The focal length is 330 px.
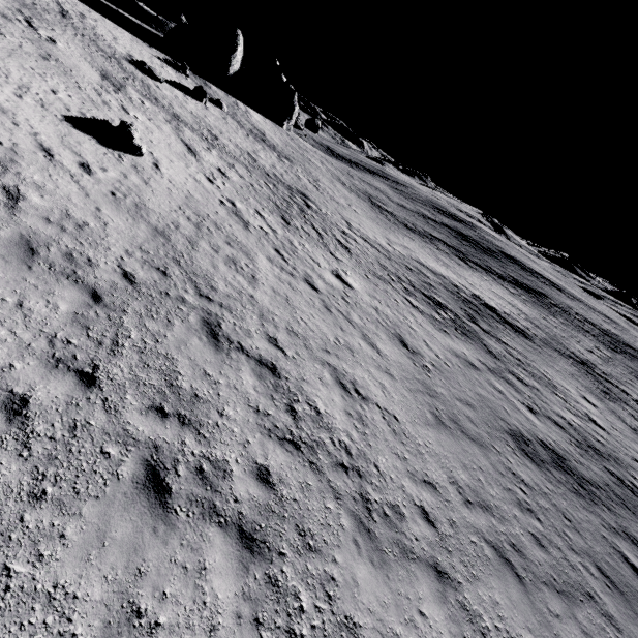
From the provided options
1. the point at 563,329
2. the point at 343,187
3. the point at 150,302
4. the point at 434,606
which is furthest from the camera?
the point at 343,187

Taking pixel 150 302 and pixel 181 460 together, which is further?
pixel 150 302

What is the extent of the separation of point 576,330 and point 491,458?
35.6 meters

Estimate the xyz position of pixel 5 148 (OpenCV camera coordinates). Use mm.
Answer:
(-8602, -4694, 9143)

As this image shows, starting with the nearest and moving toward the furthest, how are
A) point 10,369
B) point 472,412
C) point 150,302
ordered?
point 10,369 < point 150,302 < point 472,412

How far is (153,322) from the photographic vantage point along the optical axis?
7.74 m

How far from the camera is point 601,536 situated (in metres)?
10.7

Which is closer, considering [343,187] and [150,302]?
[150,302]

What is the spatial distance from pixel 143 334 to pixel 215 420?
252 centimetres

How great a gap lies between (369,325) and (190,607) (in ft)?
37.6

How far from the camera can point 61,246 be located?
778cm

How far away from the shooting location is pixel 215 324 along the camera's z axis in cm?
895

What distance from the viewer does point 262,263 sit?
1344cm

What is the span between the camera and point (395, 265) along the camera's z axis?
25837 mm

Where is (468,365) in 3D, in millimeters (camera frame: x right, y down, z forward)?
(7690, 2372, 16876)

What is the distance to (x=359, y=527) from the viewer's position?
6680 mm

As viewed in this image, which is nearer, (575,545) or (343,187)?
(575,545)

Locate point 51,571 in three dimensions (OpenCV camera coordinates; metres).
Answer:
(-3.18, 2.99, 4.00)

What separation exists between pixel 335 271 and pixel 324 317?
214 inches

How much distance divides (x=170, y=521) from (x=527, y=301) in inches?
1739

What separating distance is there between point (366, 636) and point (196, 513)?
3.32m

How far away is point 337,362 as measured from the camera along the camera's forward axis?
35.7 ft

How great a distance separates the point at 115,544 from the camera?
4.50 meters
